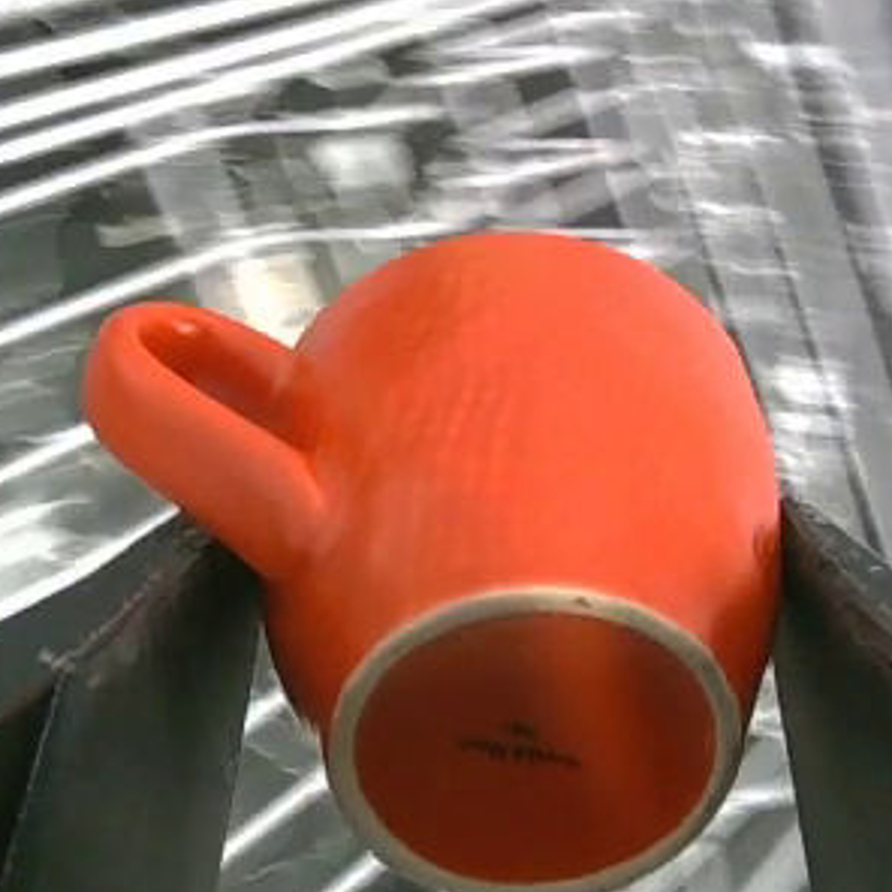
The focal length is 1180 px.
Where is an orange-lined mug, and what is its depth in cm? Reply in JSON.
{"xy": [495, 489], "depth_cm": 10.6}
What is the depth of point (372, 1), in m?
0.40
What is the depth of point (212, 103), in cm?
35.6
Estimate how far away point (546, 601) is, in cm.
9.9
